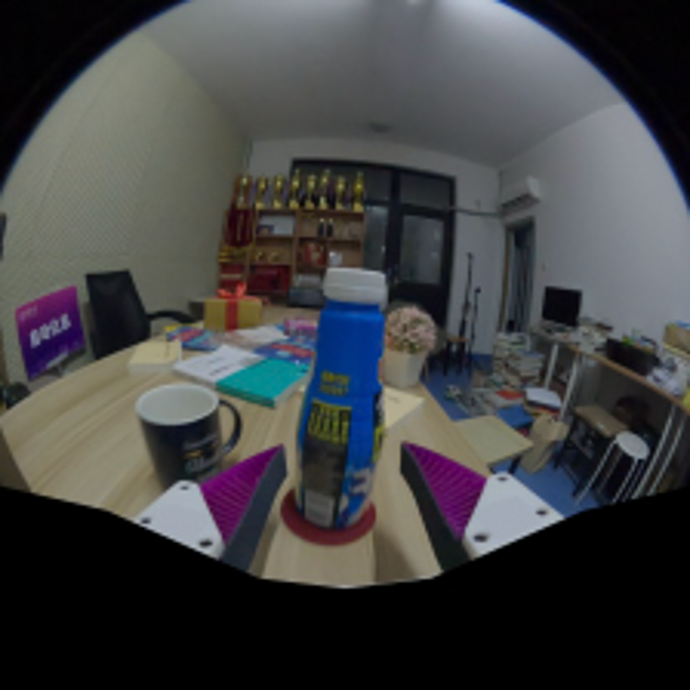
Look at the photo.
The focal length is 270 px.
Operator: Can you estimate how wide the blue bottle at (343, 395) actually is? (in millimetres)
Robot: 37 millimetres or so.
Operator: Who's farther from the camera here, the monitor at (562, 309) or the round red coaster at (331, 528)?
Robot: It's the monitor.
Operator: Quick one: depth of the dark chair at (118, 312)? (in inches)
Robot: Approximately 43.6 inches.
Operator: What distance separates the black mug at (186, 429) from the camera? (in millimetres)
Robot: 163 millimetres.
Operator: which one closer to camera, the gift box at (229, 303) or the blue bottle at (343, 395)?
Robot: It looks like the blue bottle is nearer.
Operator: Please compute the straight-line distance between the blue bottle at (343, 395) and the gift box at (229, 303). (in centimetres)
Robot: Around 80.5 centimetres.
